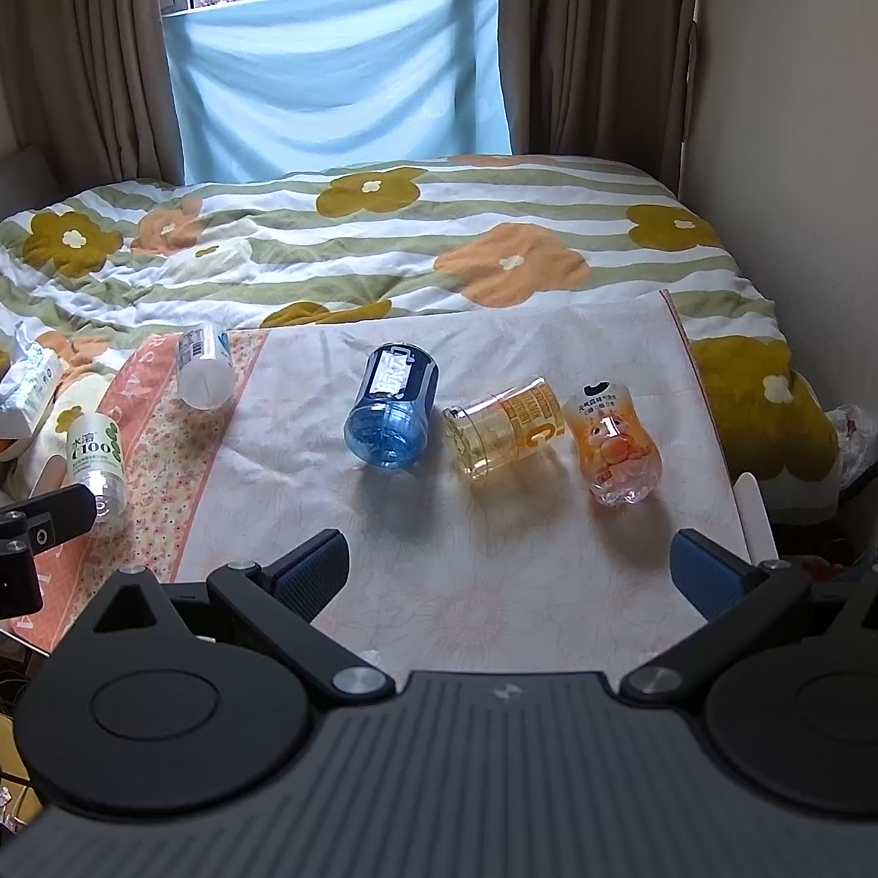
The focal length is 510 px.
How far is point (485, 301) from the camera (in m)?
0.850
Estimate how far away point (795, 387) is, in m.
0.626
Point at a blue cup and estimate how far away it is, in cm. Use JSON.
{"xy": [391, 409], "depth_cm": 37.2}
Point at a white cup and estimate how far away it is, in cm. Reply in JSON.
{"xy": [205, 369], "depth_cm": 41.8}
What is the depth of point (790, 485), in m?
0.589
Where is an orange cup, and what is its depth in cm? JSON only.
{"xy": [610, 446], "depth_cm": 35.3}
